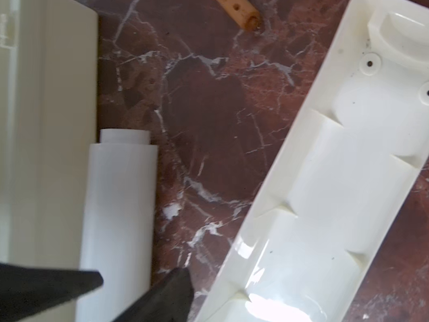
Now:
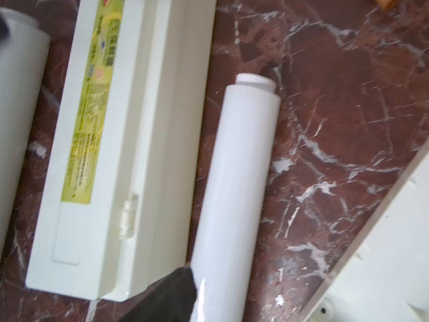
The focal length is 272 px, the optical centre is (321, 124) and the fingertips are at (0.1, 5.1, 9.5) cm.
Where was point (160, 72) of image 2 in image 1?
[14, 143]
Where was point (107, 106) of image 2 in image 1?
out of view
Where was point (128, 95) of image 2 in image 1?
out of view
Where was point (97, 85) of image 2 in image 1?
out of view
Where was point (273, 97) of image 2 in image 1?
[146, 147]
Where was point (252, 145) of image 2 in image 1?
[122, 201]
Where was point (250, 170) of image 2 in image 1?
[123, 227]
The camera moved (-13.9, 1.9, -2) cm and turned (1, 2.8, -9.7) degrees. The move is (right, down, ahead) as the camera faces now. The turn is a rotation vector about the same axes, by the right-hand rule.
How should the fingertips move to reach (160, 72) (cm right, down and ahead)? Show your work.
Match in image 1: (14, 143)
Lens distortion: small
Corrected for the turn = (14, 143) rotated by (-1, -2.8, 9.7) degrees = (-17, 93)
Parallax in x = -17 - 160 = -177 px
Pixels from centre = -17 - 321 = -338 px
Depth = (focal length × move right - pixels from centre × move ahead) / parallax = (272 × (-13.9) - (-338) × (-2)) / (-177) = (-3780.8 - 676) / (-177) = -4456.8 / (-177) = 25.2 cm
Right of the camera ≈ -14.9 cm
Down from the camera ≈ -4.4 cm
Offset = (right, down, depth) - fingertips = (-14.9, -4.4, 25.2) - (0.1, 5.1, 9.5) = (-15.0, -9.5, 15.7) cm
If I closed now, would that point be between the fingertips? no
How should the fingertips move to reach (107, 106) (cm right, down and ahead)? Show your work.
Match in image 1: out of view, so can't triangulate
Depth ≈ 23.6 cm
Right of the camera = (x - centre x) × depth / focal length = (107 - 321) × 23.6 / 272 = -18.6 cm
Down from the camera = (y - centre y) × depth / focal length = (106 - 124) × 23.6 / 272 = -1.6 cm
Offset = (right, down, depth) - fingertips = (-18.6, -1.6, 23.6) - (0.1, 5.1, 9.5) = (-18.7, -6.7, 14.1) cm
If I closed now, would that point be between the fingertips? no
